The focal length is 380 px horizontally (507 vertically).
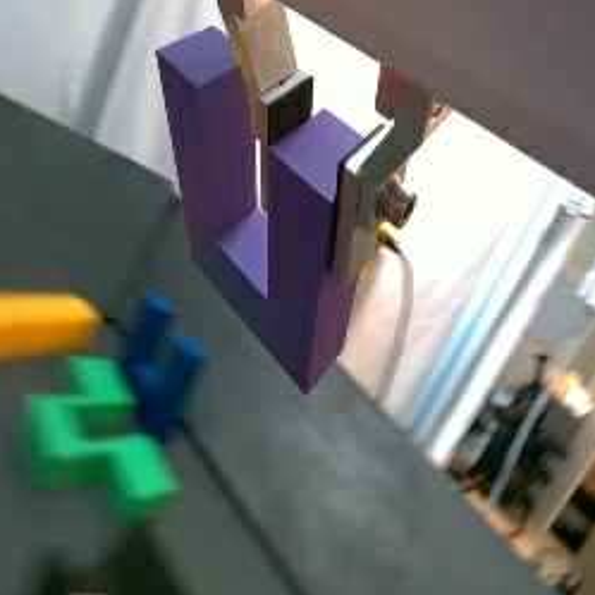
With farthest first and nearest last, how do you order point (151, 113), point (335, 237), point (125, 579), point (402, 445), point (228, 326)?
1. point (151, 113)
2. point (228, 326)
3. point (402, 445)
4. point (125, 579)
5. point (335, 237)

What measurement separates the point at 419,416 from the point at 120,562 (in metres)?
0.41

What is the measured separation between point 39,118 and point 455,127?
23.48 inches

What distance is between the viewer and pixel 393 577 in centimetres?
42.1

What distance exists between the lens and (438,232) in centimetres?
59.2

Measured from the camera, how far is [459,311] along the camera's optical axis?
570mm

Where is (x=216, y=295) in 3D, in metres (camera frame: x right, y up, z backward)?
(-0.131, 0.003, -0.600)

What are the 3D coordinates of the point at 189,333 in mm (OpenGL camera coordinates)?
(-164, -41, -567)

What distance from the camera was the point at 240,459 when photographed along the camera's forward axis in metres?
0.48

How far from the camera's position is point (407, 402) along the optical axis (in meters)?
0.59

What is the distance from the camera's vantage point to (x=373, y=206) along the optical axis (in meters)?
0.11

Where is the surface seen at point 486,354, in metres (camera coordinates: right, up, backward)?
(0.258, -0.059, -0.513)

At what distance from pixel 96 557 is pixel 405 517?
334 mm

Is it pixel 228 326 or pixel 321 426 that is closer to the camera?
pixel 321 426

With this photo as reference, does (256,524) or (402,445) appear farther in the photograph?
(402,445)

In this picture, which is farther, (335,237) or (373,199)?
(335,237)

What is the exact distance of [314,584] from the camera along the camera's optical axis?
414 millimetres

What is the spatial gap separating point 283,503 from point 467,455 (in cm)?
195.9

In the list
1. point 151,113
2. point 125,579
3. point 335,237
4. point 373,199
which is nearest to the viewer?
point 373,199

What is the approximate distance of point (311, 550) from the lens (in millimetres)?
430

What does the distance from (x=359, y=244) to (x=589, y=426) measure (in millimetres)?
3133

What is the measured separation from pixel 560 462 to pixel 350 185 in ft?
9.66

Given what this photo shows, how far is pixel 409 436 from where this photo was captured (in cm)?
50.2
